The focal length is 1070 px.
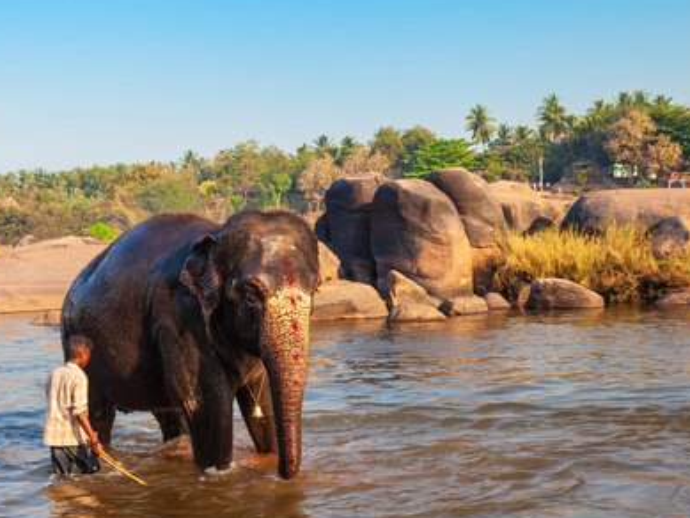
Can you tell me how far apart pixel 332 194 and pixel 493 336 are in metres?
10.6

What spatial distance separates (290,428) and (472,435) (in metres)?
3.47

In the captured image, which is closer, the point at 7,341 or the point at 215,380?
the point at 215,380

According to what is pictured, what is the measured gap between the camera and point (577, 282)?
22583 millimetres

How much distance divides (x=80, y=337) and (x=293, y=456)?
220cm

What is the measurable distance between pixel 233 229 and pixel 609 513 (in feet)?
9.18

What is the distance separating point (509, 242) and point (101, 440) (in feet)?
54.8

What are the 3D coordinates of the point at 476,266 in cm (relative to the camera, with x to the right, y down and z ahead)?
(299, 19, 2464)

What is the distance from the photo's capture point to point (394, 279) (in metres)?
22.5

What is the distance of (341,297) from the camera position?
2118 cm

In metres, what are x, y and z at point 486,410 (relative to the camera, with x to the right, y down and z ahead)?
(1.36, 1.46, 10.32)

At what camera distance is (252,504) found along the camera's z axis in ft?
22.4

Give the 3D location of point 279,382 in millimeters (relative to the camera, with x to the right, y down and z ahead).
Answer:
(-364, 685, 5910)

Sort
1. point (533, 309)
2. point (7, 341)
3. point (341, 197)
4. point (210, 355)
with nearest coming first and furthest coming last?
point (210, 355), point (7, 341), point (533, 309), point (341, 197)

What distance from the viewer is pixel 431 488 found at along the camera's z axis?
23.9ft

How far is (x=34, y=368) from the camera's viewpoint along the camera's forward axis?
14.8 m

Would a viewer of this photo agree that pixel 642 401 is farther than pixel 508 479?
Yes

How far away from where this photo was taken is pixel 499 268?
2400 centimetres

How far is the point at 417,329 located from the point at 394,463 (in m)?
10.8

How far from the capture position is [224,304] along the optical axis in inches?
255

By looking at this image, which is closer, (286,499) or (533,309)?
(286,499)

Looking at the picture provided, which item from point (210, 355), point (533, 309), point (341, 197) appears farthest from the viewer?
point (341, 197)

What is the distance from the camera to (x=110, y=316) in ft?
24.7
